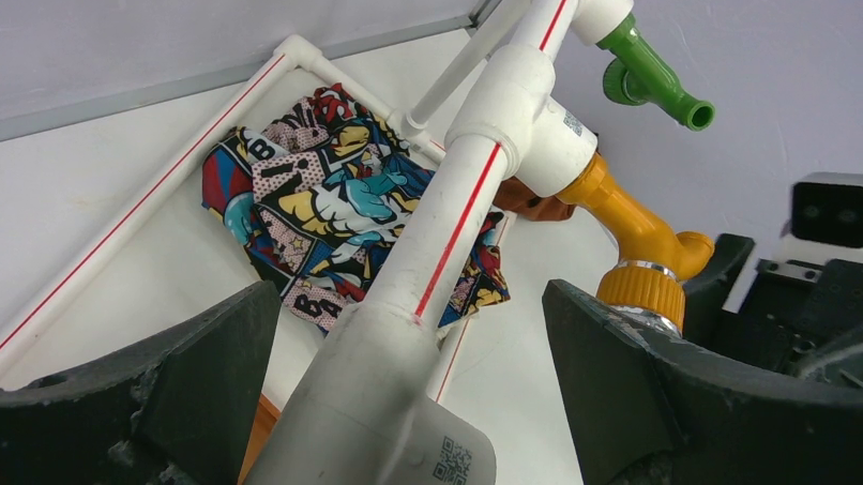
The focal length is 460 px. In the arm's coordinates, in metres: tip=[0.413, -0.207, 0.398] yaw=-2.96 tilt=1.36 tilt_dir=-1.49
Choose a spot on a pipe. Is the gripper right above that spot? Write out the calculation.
Pipe: pixel (413, 286)
Going straight down, the gripper lands at: (409, 286)
Gap right in the picture ≈ -0.003 m
Gap up in the picture ≈ -0.003 m
Picture right, in the arm's axes = (cos(yaw), sin(yaw)) = (cos(-2.96), sin(-2.96)) = (-0.984, -0.181)
Picture up, in the arm's axes = (-sin(yaw), cos(yaw)) = (0.181, -0.984)
Move = gap right × picture right + gap up × picture up = -0.003 × (-0.984, -0.181) + (-0.003) × (0.181, -0.984) = (0.002, 0.003) m
Target = tip + move = (0.413, -0.207) + (0.002, 0.003) = (0.415, -0.204) m
Length of the move = √(0.002² + 0.003²) = 0.004 m
Lined up (within 0.02 m)? 0.004 < 0.02, so yes
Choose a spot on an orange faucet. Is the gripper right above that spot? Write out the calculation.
Orange faucet: pixel (663, 259)
Going straight down, the gripper lands at: (409, 286)
Gap right in the picture ≈ 0.133 m
Gap up in the picture ≈ 0.033 m
Picture right, in the arm's axes = (cos(yaw), sin(yaw)) = (cos(-2.96), sin(-2.96)) = (-0.984, -0.181)
Picture up, in the arm's axes = (-sin(yaw), cos(yaw)) = (0.181, -0.984)
Move = gap right × picture right + gap up × picture up = 0.133 × (-0.984, -0.181) + 0.033 × (0.181, -0.984) = (-0.125, -0.057) m
Target = tip + move = (0.413, -0.207) + (-0.125, -0.057) = (0.288, -0.264) m
Length of the move = √((-0.125)² + (-0.057)²) = 0.137 m
Lined up (within 0.02 m)? 0.137 ≥ 0.02, so no
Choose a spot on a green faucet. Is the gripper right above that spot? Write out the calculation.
Green faucet: pixel (640, 78)
Going straight down, the gripper lands at: (409, 286)
Gap right in the picture ≈ 0.185 m
Gap up in the picture ≈ 0.182 m
Picture right, in the arm's axes = (cos(yaw), sin(yaw)) = (cos(-2.96), sin(-2.96)) = (-0.984, -0.181)
Picture up, in the arm's axes = (-sin(yaw), cos(yaw)) = (0.181, -0.984)
Move = gap right × picture right + gap up × picture up = 0.185 × (-0.984, -0.181) + 0.182 × (0.181, -0.984) = (-0.149, -0.213) m
Target = tip + move = (0.413, -0.207) + (-0.149, -0.213) = (0.264, -0.420) m
Length of the move = √((-0.149)² + (-0.213)²) = 0.260 m
Lined up (within 0.02 m)? 0.260 ≥ 0.02, so no
